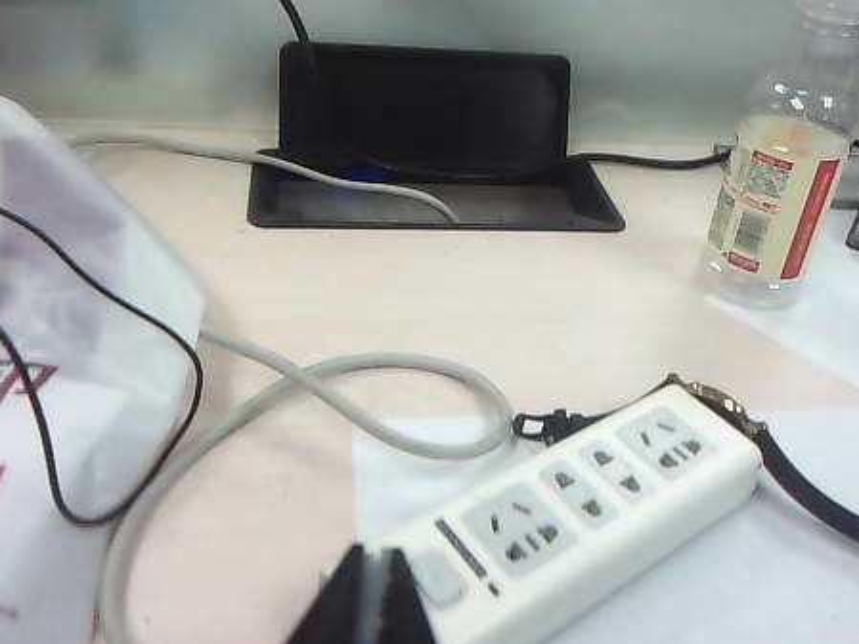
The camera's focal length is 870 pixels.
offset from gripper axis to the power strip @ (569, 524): 5 cm right / 20 cm down.
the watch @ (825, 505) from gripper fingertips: 36 cm.
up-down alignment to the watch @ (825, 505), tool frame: 23 cm down.
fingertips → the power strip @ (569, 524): 27 cm.
